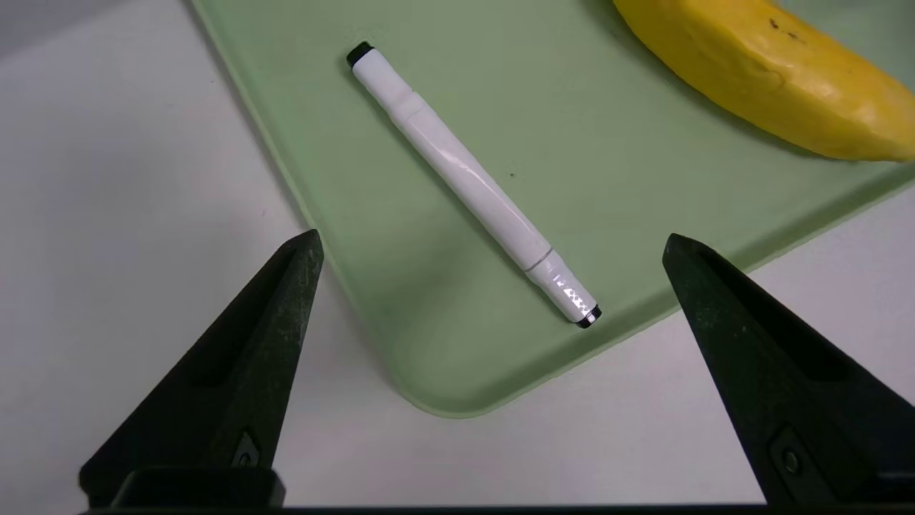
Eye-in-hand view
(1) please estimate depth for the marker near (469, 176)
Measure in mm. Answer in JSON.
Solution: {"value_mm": 195}
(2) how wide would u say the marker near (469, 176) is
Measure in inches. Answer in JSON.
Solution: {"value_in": 0.6}
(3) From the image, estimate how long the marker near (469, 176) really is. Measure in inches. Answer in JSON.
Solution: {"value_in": 6.1}
